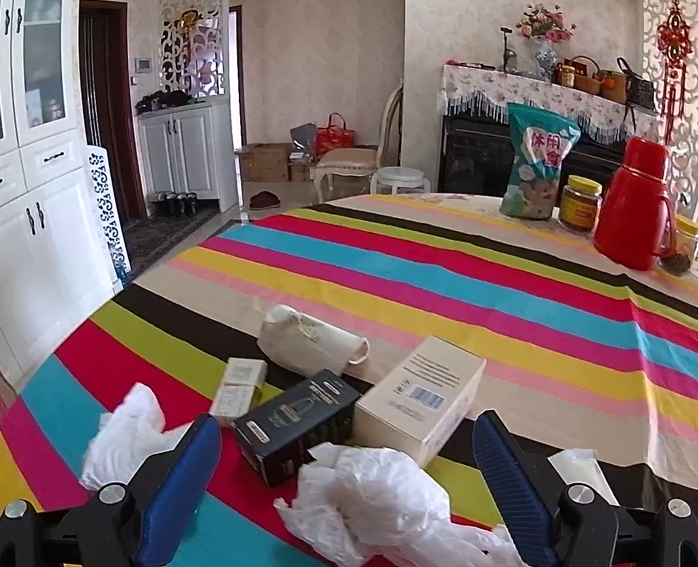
How far is the snack bag at pixel (536, 163) to point (184, 346), in cm?
~66.9cm

Depth of point (51, 306) from the viewer, in cm?
~137.7cm

Give the 3D distance separating the cream box at pixel (420, 399) and point (367, 80). I need it in cm.
~397.4cm

Could you tell me how far apart point (338, 40) and point (30, 345) really are, in cm?
~377.4cm

What depth does the camera see the jar at pixel (580, 202) at, in cm?
~63.8cm

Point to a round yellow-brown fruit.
I can't spot any round yellow-brown fruit.

Any white roll in view? Yes or no?
Yes

